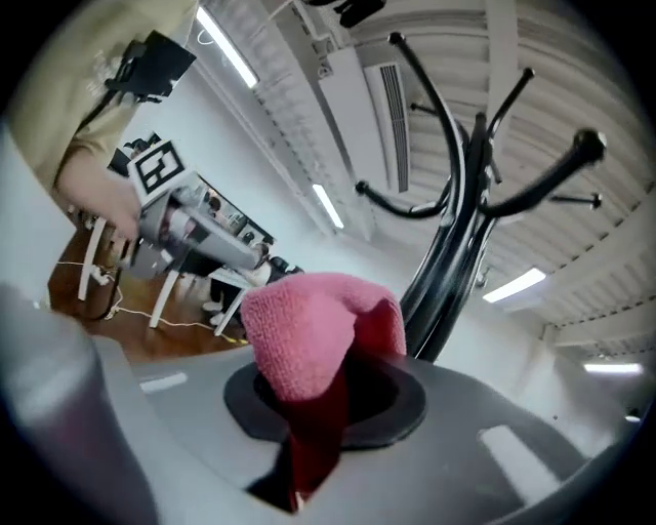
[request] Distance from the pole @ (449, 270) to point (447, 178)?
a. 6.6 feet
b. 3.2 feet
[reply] a. 6.6 feet
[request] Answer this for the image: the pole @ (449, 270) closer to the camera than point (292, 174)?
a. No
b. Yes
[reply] b. Yes
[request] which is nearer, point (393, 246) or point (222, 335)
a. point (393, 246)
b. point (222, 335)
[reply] b. point (222, 335)
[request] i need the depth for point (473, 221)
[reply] 0.4 feet
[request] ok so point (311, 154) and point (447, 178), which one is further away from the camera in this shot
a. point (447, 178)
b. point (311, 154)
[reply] b. point (311, 154)
